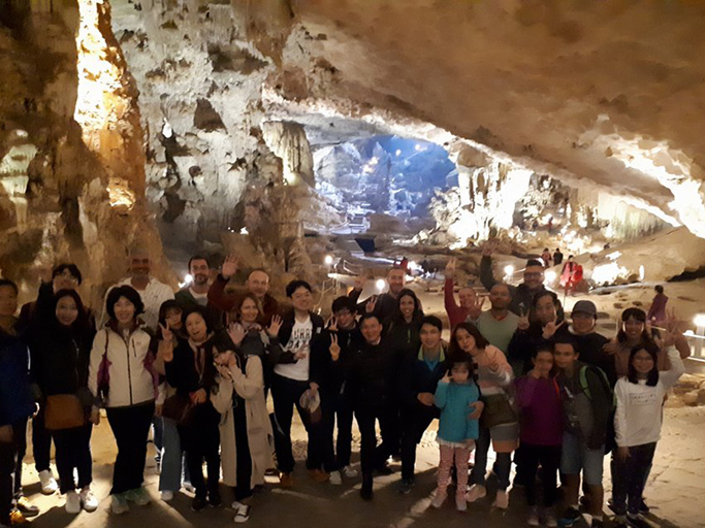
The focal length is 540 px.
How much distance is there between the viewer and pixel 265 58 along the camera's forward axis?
13244 mm

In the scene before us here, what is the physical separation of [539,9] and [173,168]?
1326 centimetres

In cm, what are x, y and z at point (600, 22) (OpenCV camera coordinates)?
(316, -309, 698)

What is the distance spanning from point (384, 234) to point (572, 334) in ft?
90.2

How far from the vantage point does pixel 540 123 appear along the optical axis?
1176 cm

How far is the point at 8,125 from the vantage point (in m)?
6.89

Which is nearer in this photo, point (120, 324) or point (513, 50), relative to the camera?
point (120, 324)

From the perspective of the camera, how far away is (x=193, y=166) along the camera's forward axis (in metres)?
17.3

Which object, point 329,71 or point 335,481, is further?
point 329,71

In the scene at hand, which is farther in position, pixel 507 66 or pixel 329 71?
pixel 329 71

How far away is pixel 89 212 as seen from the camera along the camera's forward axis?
8.12 metres

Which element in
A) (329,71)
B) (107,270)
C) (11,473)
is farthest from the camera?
(329,71)

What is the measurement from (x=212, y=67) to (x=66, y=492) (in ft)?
40.4

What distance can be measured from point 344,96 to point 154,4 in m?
5.74

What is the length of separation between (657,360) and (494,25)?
244 inches

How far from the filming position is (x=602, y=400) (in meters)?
3.77

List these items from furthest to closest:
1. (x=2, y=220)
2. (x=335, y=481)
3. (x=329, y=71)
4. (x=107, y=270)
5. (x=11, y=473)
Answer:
(x=329, y=71)
(x=107, y=270)
(x=2, y=220)
(x=335, y=481)
(x=11, y=473)

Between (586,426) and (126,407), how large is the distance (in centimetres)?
323

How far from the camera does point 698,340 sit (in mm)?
10116

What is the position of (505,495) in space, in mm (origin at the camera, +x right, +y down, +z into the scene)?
(1162, 1764, 4154)

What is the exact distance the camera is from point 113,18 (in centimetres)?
1320

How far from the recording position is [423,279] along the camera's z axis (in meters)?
20.6

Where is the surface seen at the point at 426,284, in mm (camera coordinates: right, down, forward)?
(2650, 718, 19446)
